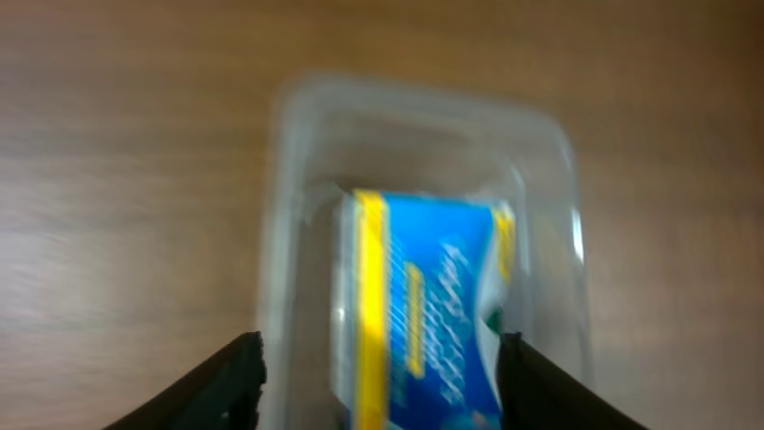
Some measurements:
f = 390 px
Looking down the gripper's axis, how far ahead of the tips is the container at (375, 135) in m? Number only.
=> 0.191
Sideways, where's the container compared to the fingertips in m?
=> left 0.005
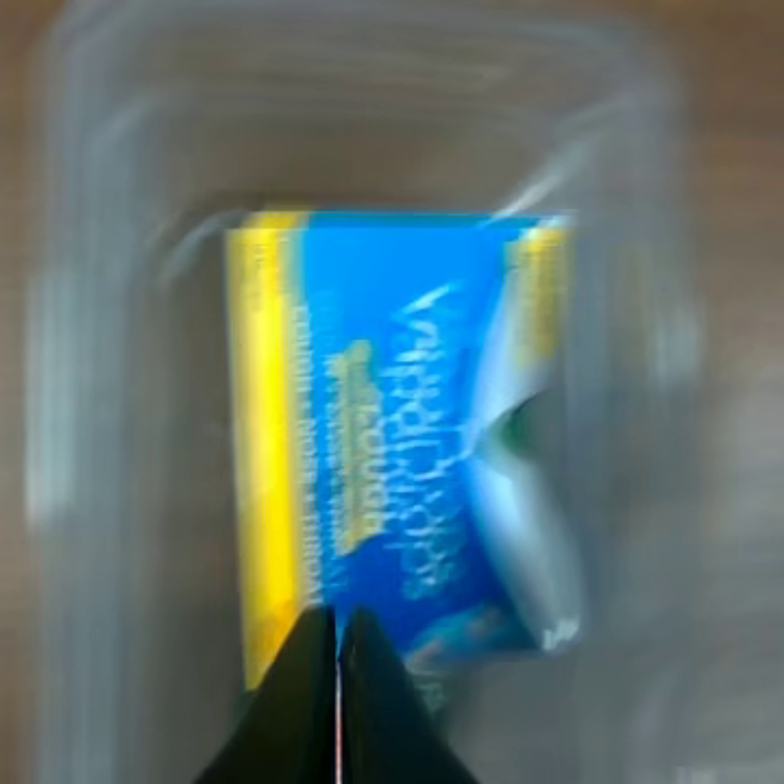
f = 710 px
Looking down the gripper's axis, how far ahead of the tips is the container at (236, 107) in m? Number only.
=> 0.190
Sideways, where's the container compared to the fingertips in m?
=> left 0.037
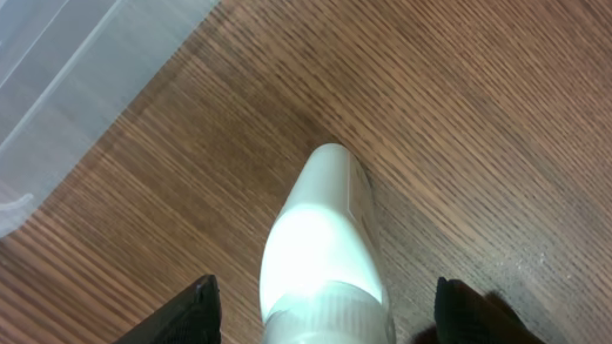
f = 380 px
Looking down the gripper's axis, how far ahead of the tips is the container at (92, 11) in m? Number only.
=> 0.107
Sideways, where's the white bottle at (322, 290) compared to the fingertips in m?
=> left 0.003
